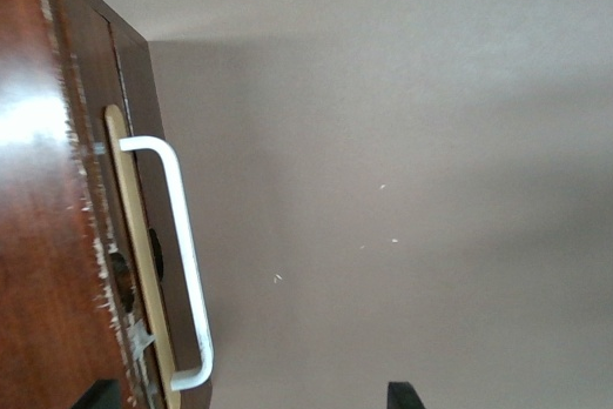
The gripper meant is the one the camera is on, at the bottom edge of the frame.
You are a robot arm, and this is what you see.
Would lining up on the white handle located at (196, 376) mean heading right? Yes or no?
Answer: no
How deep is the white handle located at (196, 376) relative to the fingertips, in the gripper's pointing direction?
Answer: approximately 139 mm
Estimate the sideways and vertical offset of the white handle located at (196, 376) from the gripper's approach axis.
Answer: 48 mm to the left; 46 mm down
